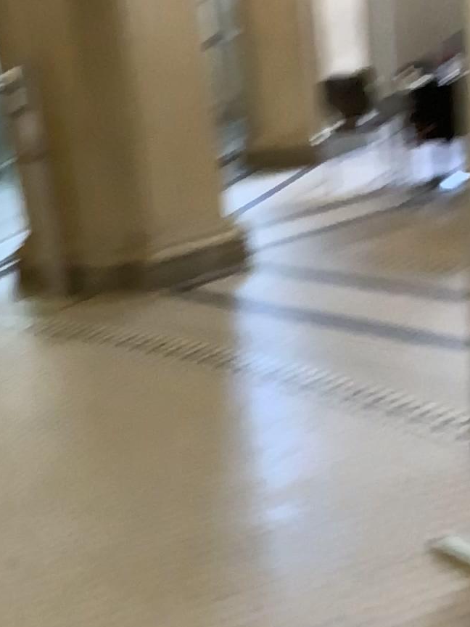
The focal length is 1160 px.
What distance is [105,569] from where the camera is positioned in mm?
3304

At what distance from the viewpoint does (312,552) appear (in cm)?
326

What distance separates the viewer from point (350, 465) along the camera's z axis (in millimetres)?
3851

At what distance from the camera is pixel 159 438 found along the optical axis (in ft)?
14.1
